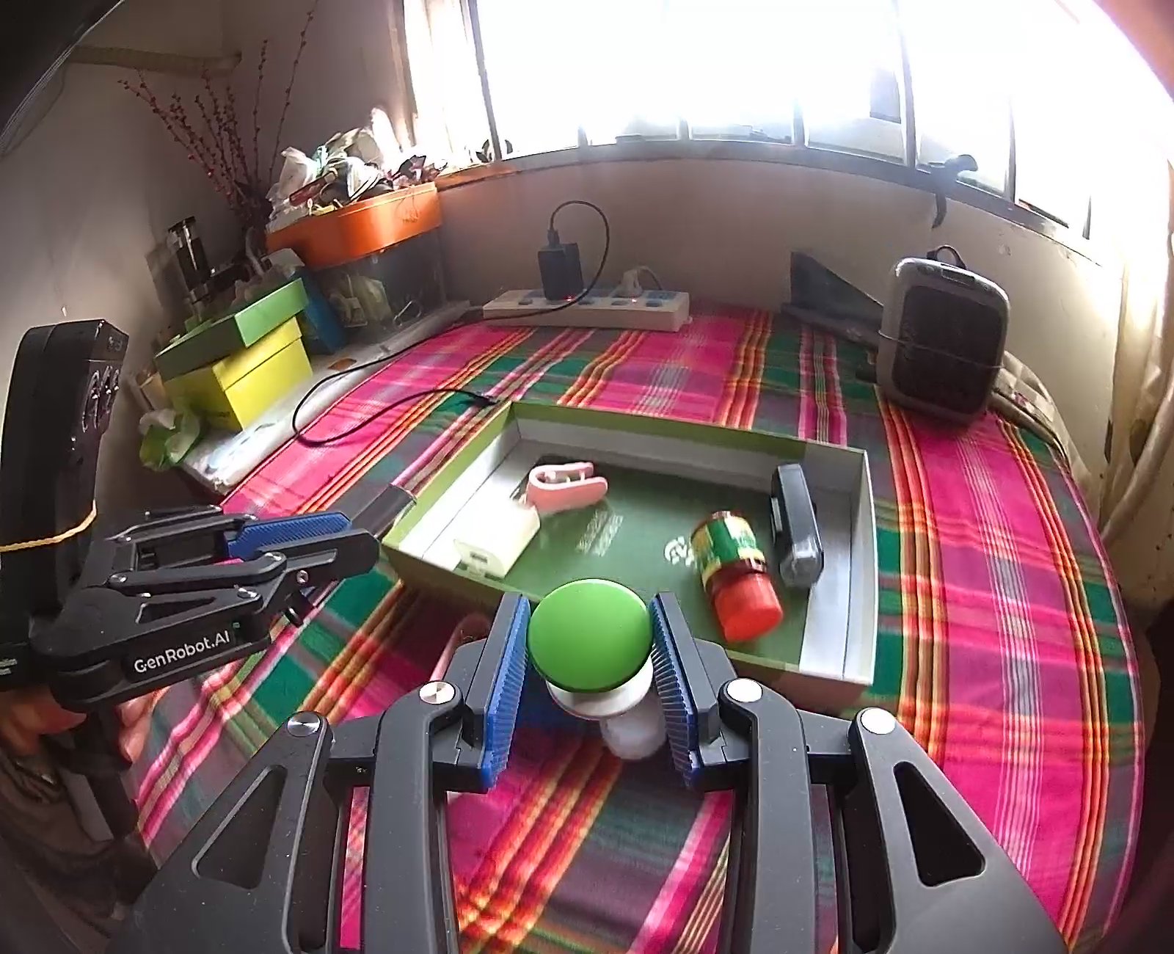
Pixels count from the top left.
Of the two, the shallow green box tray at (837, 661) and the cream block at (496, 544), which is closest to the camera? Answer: Closer: the shallow green box tray
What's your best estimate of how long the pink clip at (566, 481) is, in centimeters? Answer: Estimated 4.7 centimeters.
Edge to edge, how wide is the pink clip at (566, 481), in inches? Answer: roughly 1.1 inches
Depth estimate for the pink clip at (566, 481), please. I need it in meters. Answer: Around 0.266 meters.
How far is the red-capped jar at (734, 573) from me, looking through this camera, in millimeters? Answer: It's about 188 millimeters away.
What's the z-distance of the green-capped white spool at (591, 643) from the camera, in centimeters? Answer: It's about 11.2 centimeters away.
